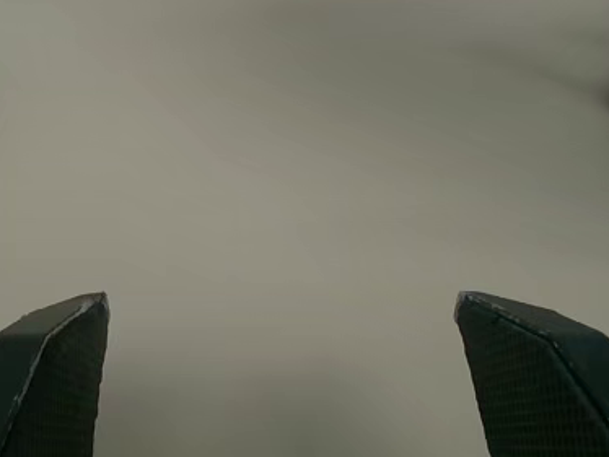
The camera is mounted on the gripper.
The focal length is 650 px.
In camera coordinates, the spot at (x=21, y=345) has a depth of 7.0 cm.
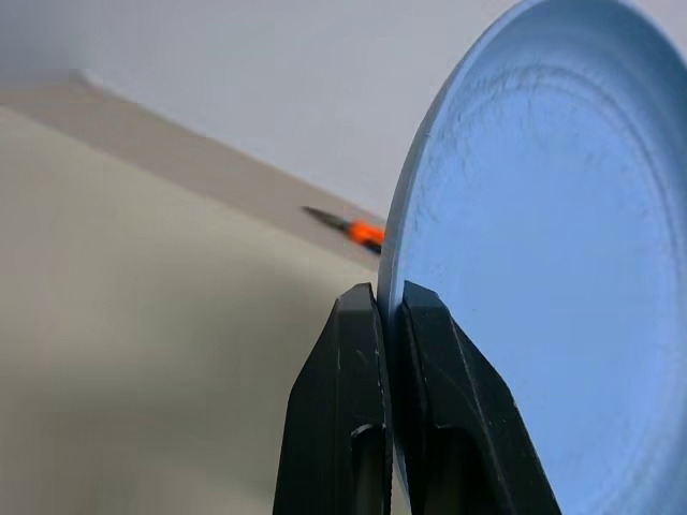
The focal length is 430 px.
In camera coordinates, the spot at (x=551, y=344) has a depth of 14.5 cm.
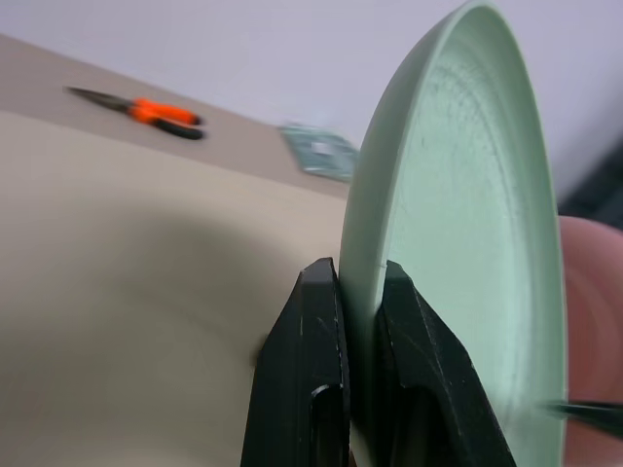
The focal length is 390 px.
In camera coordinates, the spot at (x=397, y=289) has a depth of 7.3 cm.
